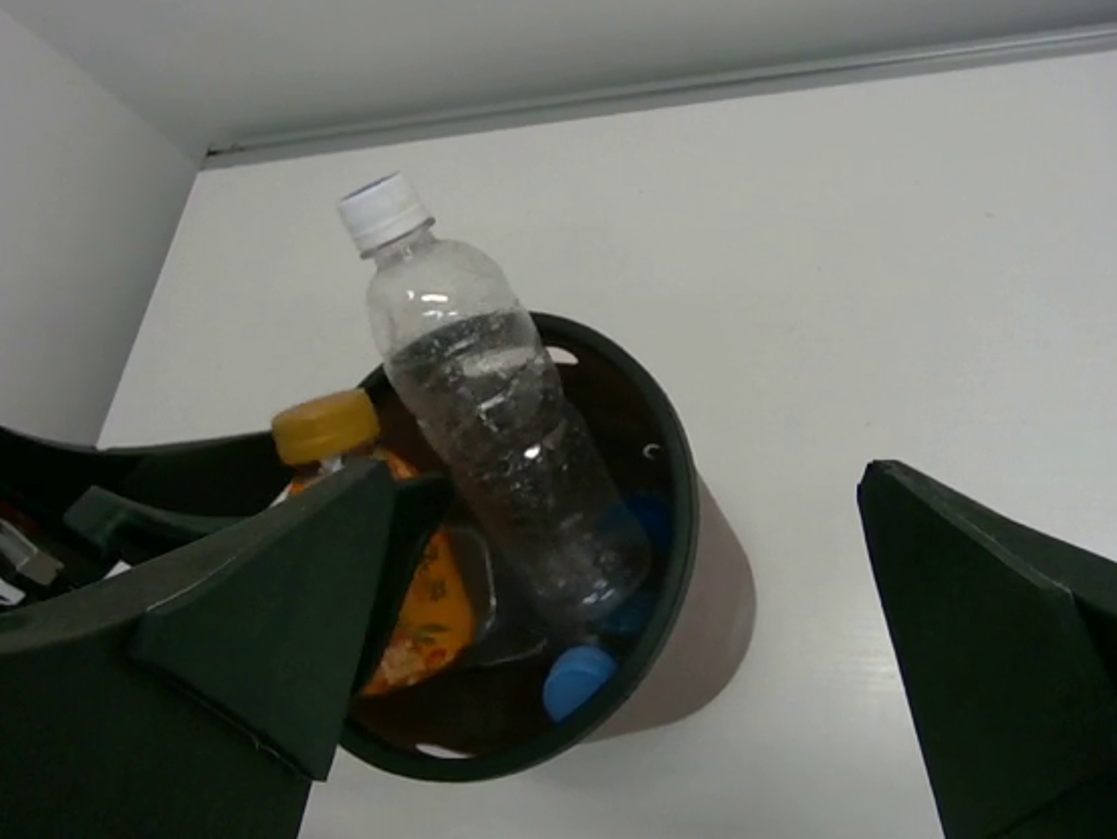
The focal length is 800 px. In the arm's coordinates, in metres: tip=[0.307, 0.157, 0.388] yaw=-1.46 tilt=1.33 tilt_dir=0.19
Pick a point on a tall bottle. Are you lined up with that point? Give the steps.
Tall bottle: pixel (468, 364)
Going straight down, the gripper lands at: (834, 674)
Offset right in the picture ≈ -0.105 m
Offset up in the picture ≈ 0.096 m
Picture right, in the arm's axes = (cos(yaw), sin(yaw)) = (cos(-1.46), sin(-1.46)) = (0.111, -0.994)
Picture up, in the arm's axes = (-sin(yaw), cos(yaw)) = (0.994, 0.111)
Move = offset right · picture right + offset up · picture up = -0.105 · (0.111, -0.994) + 0.096 · (0.994, 0.111) = (0.084, 0.115) m
New position = tip + move = (0.307, 0.157) + (0.084, 0.115) = (0.391, 0.272) m
Length of the move = √(0.084² + 0.115²) = 0.142 m
Lined up (within 0.02 m)? 0.142 ≥ 0.02, so no
